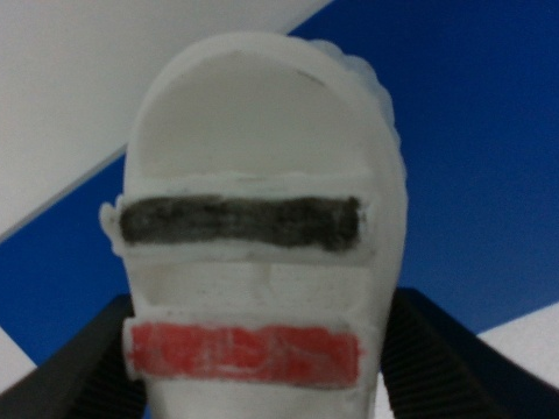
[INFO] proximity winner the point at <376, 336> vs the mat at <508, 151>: The point at <376, 336>
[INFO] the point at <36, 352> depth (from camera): 18.5 centimetres
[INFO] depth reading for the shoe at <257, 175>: 8.8 centimetres
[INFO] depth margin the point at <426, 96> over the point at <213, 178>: 5.3 centimetres
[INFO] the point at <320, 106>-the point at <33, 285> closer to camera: The point at <320, 106>
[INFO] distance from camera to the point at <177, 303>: 9.1 centimetres
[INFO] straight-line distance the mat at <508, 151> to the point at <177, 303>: 9.9 centimetres
